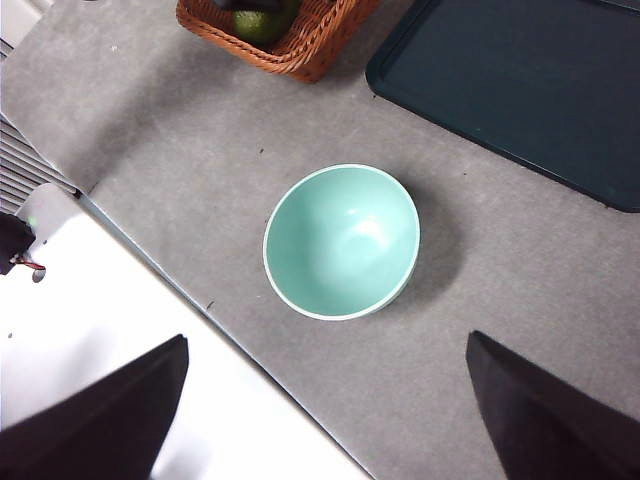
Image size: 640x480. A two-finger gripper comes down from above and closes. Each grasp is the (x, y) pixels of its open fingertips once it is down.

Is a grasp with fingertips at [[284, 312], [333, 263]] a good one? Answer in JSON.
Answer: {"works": true}

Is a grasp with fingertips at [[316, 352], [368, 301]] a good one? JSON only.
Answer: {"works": false, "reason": "off_balance"}

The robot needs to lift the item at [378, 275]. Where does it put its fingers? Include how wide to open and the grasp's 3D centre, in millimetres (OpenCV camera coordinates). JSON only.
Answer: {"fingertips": [[258, 249], [341, 246]], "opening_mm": 75, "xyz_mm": [-24, 8, 371]}

